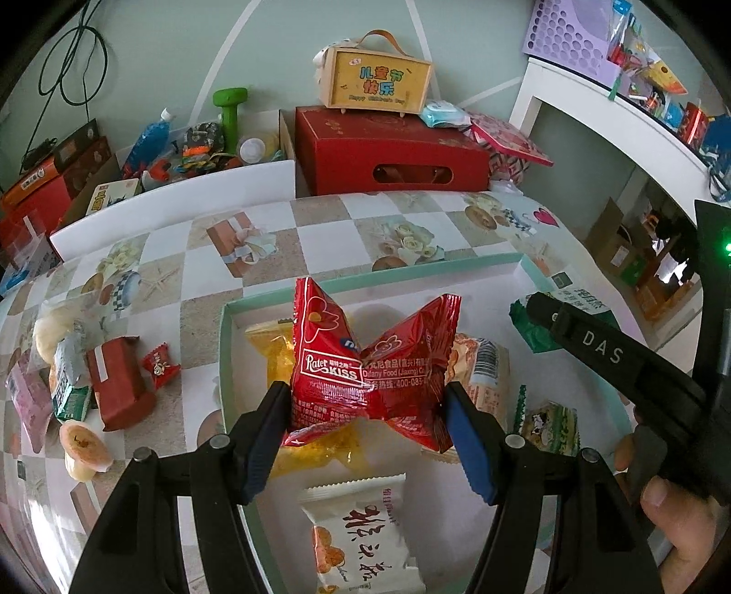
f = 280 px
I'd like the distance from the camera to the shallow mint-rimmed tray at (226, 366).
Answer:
16.5 centimetres
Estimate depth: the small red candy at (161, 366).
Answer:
16.6 centimetres
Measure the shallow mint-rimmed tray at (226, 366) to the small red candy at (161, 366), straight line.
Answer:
6.1 centimetres
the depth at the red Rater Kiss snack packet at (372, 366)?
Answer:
9.4 centimetres
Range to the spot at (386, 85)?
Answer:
41.2 centimetres
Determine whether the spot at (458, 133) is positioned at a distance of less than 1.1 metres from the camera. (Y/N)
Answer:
Y
